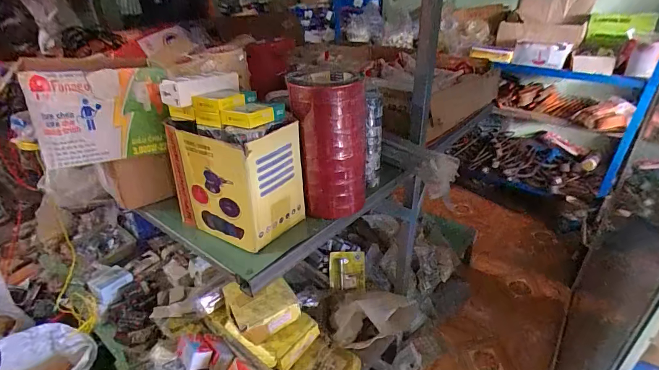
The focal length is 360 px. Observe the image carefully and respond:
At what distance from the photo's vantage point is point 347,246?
115.0cm

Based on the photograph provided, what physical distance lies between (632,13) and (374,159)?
4.839ft

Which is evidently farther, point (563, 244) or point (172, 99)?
point (563, 244)

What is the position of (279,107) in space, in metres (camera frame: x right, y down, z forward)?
(-0.073, -0.113, 0.523)

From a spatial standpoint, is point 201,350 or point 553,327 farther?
point 553,327

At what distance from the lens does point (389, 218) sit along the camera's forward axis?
1199 millimetres

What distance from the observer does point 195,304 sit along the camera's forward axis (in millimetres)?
977

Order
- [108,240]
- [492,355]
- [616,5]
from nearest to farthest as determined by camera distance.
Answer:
1. [492,355]
2. [108,240]
3. [616,5]

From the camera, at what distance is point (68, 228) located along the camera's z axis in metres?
1.332

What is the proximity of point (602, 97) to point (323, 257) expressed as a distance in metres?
1.355

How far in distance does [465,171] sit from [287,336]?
4.407ft

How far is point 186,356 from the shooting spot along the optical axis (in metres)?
0.882

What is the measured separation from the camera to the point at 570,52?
1.367 m

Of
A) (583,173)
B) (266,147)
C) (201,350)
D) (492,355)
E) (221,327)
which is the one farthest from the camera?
(583,173)

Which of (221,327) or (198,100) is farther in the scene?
(221,327)

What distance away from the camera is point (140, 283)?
112.7 cm

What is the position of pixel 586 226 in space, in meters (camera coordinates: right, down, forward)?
(1.090, 0.176, 1.480)

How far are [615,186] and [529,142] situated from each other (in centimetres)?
49.6

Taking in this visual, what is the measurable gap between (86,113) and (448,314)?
122.9cm

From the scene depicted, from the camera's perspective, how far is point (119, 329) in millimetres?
1045

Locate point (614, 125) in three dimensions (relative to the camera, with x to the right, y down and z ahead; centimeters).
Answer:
(117.4, -24.5, 143.9)

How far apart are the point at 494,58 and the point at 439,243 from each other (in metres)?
0.827

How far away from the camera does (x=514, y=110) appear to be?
170.0 cm
